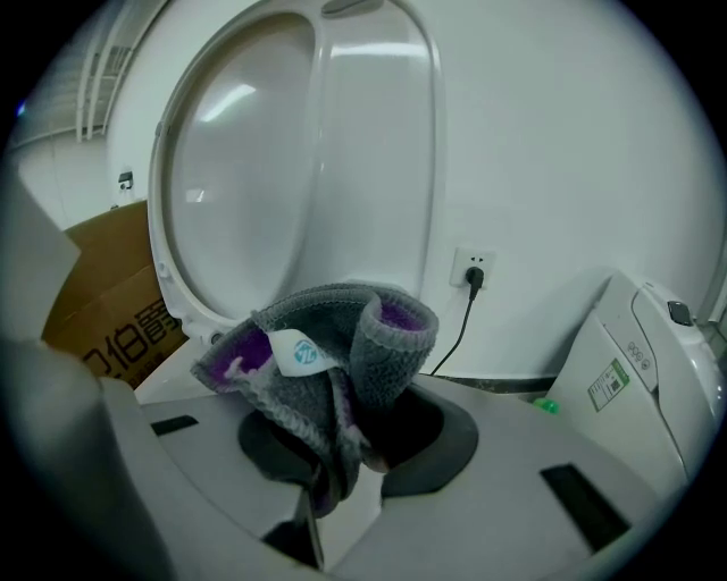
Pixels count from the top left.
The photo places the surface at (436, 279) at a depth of 33 centimetres.
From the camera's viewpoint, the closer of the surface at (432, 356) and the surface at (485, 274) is the surface at (485, 274).
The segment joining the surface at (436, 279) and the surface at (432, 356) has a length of 22 centimetres.
